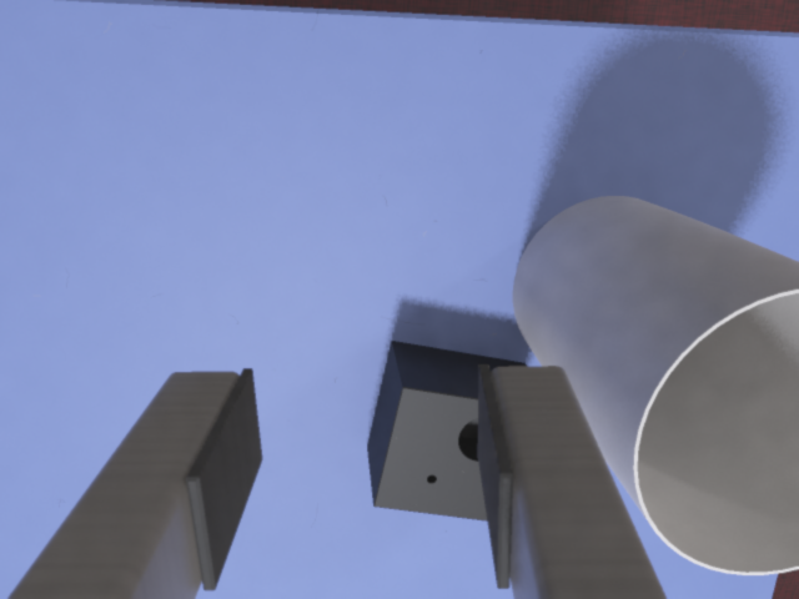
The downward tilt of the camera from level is 70°.
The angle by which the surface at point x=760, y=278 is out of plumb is 0°.
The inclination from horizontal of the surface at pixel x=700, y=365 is 89°.
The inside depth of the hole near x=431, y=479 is 0.6 cm.
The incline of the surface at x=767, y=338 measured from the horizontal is 89°.
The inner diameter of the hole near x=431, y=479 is 0.5 cm.
